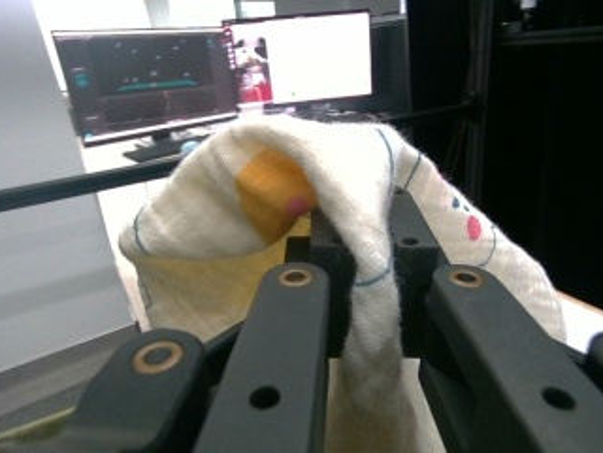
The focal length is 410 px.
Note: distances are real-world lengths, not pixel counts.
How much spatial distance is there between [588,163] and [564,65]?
1.014 ft

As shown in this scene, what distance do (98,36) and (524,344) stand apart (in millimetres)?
1583

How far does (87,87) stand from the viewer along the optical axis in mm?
1369

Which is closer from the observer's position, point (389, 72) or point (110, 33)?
point (110, 33)

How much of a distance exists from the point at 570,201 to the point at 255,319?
1.532 metres

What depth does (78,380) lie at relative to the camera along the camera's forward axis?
1.513 metres

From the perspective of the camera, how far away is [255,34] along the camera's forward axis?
1595 millimetres

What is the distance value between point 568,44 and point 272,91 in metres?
1.051

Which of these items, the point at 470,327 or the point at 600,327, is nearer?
the point at 470,327

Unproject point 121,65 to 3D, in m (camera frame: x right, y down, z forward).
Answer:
(-0.600, -0.540, 1.407)

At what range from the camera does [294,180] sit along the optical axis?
0.351ft

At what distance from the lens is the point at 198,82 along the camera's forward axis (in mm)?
1575

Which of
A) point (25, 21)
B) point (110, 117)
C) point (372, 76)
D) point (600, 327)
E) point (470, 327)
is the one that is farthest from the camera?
point (372, 76)

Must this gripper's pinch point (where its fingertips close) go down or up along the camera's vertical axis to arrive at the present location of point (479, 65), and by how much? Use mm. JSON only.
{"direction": "up", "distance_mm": 525}

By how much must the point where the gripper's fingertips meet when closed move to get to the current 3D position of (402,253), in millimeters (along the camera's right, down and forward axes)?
(3, 4, -26)

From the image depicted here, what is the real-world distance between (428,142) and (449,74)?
323 mm

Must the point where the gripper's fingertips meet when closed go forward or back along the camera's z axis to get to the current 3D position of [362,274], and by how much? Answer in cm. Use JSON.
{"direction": "back", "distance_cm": 2.6}

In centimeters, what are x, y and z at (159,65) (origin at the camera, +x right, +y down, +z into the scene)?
(-50.0, -57.0, 147.8)

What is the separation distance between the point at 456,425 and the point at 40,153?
1.565 m

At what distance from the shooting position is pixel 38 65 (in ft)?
4.222

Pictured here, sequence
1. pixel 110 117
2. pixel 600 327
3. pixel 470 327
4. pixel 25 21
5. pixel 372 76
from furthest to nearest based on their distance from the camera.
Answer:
pixel 372 76 → pixel 110 117 → pixel 25 21 → pixel 600 327 → pixel 470 327

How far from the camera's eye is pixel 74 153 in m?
1.401

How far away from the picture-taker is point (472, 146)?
1.421 m

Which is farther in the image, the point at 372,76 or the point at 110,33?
the point at 372,76

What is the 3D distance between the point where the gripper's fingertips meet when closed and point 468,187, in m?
1.535

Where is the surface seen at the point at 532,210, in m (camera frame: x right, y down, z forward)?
(0.843, -0.059, 1.433)

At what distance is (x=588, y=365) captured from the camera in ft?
0.189
